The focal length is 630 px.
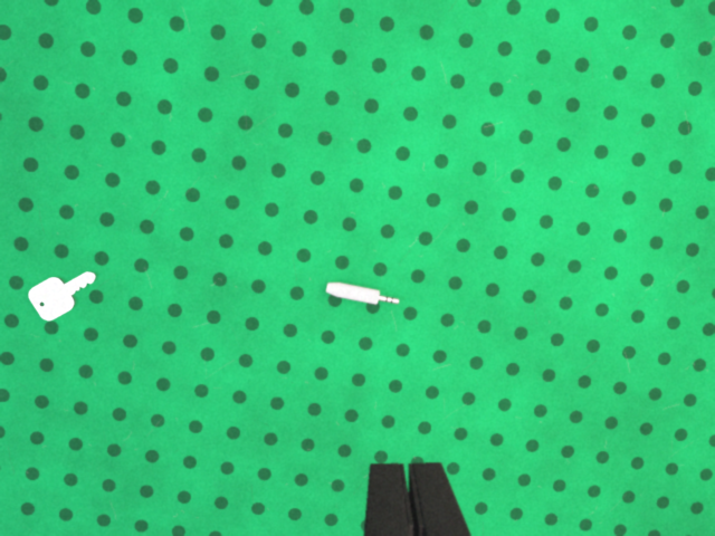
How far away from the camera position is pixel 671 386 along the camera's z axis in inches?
16.84

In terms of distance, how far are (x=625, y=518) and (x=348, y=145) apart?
0.322 meters

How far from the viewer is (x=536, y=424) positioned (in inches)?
16.82

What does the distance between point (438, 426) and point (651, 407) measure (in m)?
0.148

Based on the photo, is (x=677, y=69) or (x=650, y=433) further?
(x=650, y=433)

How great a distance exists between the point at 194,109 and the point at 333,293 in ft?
0.471

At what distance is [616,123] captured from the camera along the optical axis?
1.320 feet

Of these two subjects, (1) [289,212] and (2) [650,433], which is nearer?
(1) [289,212]

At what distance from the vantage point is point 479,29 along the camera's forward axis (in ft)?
1.282

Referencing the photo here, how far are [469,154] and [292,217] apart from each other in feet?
0.396

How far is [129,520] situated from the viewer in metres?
0.424

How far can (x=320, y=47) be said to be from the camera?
1.273 ft

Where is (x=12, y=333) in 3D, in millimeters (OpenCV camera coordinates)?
(-222, 42, 403)

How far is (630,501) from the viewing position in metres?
0.438

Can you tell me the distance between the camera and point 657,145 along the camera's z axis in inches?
15.96

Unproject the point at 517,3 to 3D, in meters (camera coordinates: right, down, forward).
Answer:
(0.100, -0.165, 0.390)
